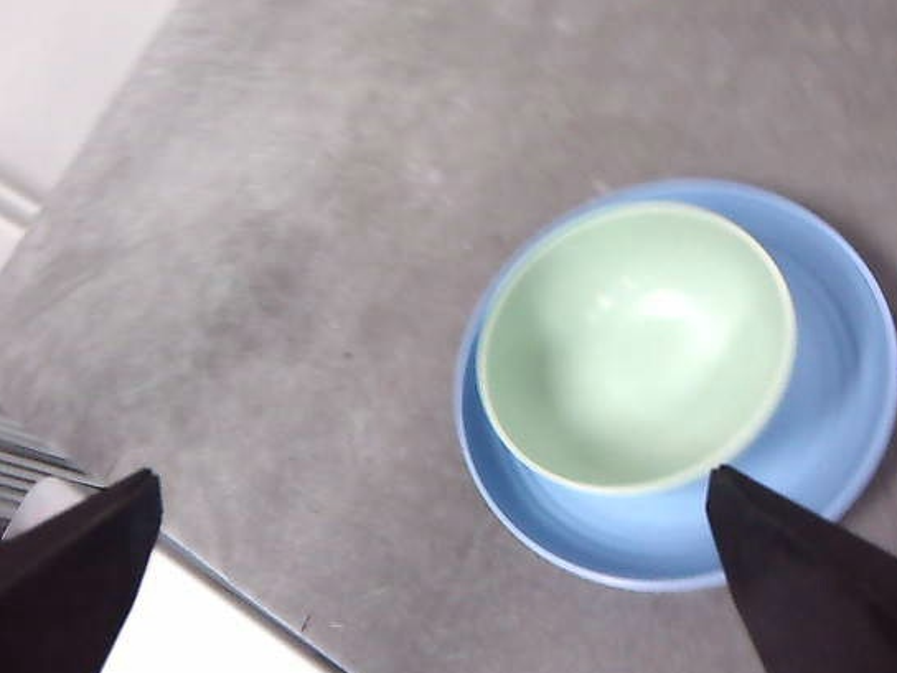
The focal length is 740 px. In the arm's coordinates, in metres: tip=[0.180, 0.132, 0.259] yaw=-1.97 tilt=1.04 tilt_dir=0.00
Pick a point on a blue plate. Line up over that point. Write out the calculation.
Blue plate: pixel (818, 451)
Where the gripper would land: (763, 655)
Gap right in the picture ≈ 0.039 m
Gap up in the picture ≈ 0.077 m
Picture right, in the arm's axes = (cos(yaw), sin(yaw)) = (cos(-1.97), sin(-1.97)) = (-0.389, -0.921)
Picture up, in the arm's axes = (-sin(yaw), cos(yaw)) = (0.921, -0.389)
Move = gap right × picture right + gap up × picture up = 0.039 × (-0.389, -0.921) + 0.077 × (0.921, -0.389) = (0.056, -0.066) m
Goal = tip + move = (0.180, 0.132) + (0.056, -0.066) = (0.236, 0.066) m
Distance to move = √(0.056² + (-0.066)²) = 0.087 m
Lined up before moving (within 0.02 m)? 0.087 ≥ 0.02, so no
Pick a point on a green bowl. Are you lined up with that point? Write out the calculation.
Green bowl: pixel (638, 338)
Where the gripper would land: (763, 655)
Gap right in the picture ≈ -0.027 m
Gap up in the picture ≈ 0.147 m
Picture right, in the arm's axes = (cos(yaw), sin(yaw)) = (cos(-1.97), sin(-1.97)) = (-0.389, -0.921)
Picture up, in the arm's axes = (-sin(yaw), cos(yaw)) = (0.921, -0.389)
Move = gap right × picture right + gap up × picture up = -0.027 × (-0.389, -0.921) + 0.147 × (0.921, -0.389) = (0.146, -0.032) m
Goal = tip + move = (0.180, 0.132) + (0.146, -0.032) = (0.326, 0.100) m
Distance to move = √(0.146² + (-0.032)²) = 0.149 m
Lined up (within 0.02 m)? 0.149 ≥ 0.02, so no
